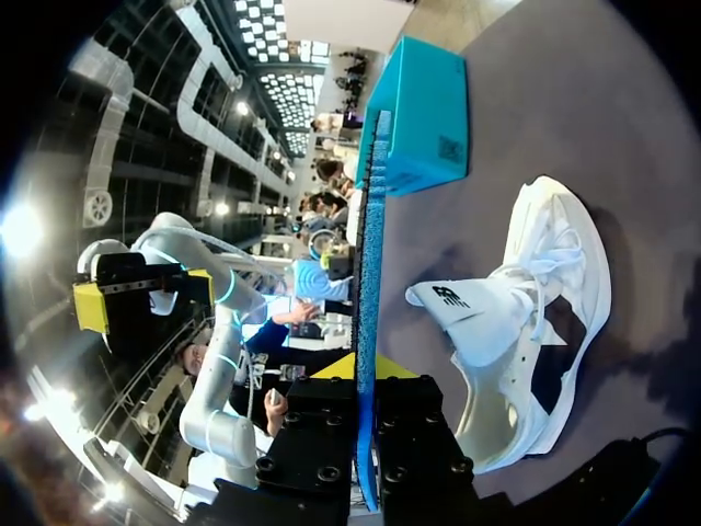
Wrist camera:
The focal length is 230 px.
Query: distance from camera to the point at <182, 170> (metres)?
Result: Its depth is about 3.961 m.
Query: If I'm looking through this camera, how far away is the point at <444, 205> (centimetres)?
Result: It's 42.9 cm away.
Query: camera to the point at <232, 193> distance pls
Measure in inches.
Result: Its depth is about 245.1 in.
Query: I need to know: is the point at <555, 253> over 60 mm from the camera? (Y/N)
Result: Y
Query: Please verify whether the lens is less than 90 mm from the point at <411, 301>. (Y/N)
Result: N
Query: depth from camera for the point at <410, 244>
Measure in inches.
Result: The point at <410, 244> sits about 23.2 in away.
